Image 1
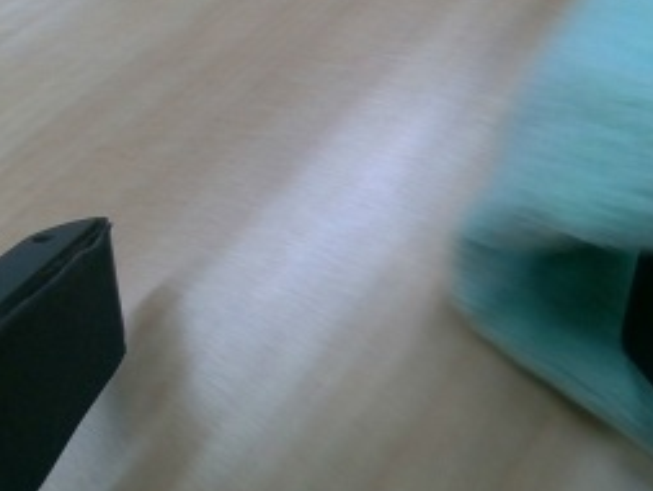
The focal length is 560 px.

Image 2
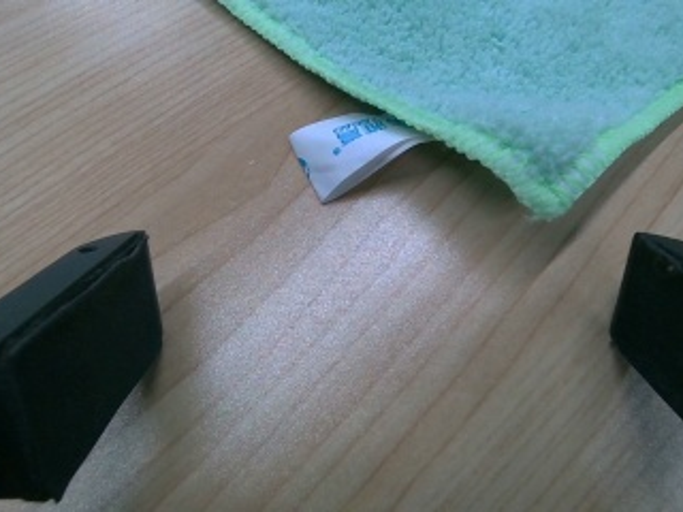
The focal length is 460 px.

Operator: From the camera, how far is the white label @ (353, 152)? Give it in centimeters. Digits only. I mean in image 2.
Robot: 10.8
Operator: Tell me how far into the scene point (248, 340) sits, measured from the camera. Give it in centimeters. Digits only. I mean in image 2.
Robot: 9.6
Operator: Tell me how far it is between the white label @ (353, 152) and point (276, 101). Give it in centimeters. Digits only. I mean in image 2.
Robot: 2.8
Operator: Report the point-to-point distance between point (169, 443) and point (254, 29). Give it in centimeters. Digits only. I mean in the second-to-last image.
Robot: 9.3
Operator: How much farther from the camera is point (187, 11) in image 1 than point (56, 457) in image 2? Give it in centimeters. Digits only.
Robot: 7.4
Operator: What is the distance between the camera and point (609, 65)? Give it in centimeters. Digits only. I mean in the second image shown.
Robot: 12.2
